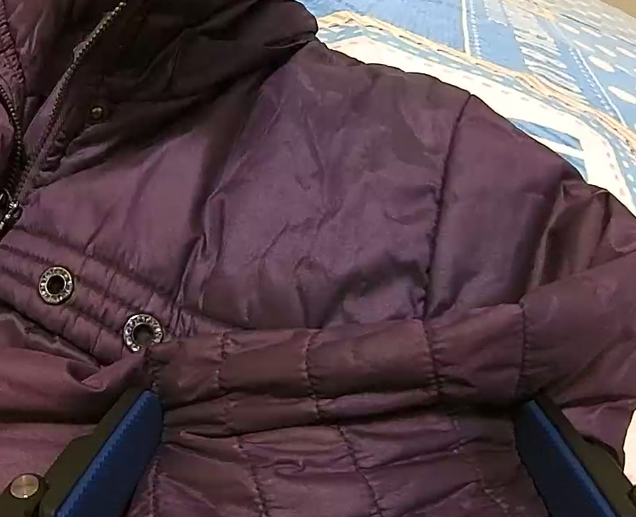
Question: I want to know how far point [402, 219] is from the camera. A rough figure will do.
Answer: 12 centimetres.

Question: I want to know how far point [403, 43] is from the camera. A rough figure will do.
Answer: 25 centimetres.

Question: I want to know how far point [206, 103] is from the camera. A rough figure will do.
Answer: 15 centimetres.

Question: I want to know how far point [577, 96] is from the camera. A rough figure will do.
Answer: 25 centimetres.

Question: I want to know how far point [182, 175] is from the camera. A rough figure will do.
Answer: 13 centimetres.

Question: I want to know how far point [8, 176] is from the camera. A rough figure will do.
Answer: 13 centimetres.

Question: Give the depth of point [213, 156] relative to the camera. A rough figure will do.
Answer: 13 centimetres.

